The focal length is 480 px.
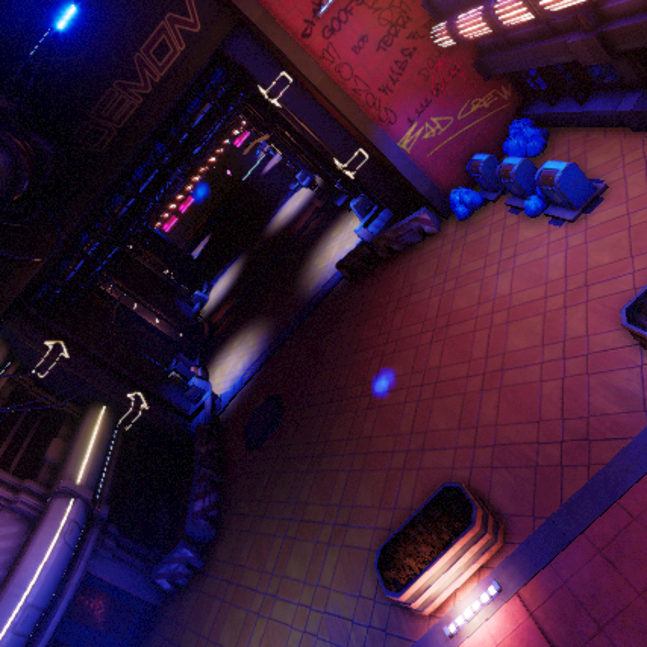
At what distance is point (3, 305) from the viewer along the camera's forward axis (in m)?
16.0

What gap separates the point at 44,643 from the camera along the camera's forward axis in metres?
12.5

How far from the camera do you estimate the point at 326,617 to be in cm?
1079

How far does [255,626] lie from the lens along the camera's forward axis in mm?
12124

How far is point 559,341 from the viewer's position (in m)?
10.5

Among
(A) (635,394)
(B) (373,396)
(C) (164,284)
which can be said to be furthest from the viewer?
(C) (164,284)

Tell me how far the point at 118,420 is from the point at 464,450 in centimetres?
1399

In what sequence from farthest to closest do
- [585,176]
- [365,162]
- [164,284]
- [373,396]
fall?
[164,284] > [365,162] > [373,396] > [585,176]

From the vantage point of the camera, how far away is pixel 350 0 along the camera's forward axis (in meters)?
13.4

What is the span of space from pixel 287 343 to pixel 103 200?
9363 mm

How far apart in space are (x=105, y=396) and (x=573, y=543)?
636 inches

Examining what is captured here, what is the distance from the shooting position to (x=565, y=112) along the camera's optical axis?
14.1 metres

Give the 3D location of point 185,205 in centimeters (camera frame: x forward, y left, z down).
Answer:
(6356, 1900, -1630)

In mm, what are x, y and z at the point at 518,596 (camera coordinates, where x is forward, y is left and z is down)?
(8366, -2980, 4180)

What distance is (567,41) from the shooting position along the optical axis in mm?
11264

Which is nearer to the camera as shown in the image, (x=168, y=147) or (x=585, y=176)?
(x=585, y=176)

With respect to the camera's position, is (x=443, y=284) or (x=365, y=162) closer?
(x=443, y=284)

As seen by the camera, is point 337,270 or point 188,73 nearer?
point 188,73

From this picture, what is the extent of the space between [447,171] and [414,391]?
7.80m

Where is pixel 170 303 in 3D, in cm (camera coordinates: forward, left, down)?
(3294, 1075, -146)

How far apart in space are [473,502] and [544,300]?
16.5 feet

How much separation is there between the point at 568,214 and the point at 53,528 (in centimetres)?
1577

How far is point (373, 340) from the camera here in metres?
15.6
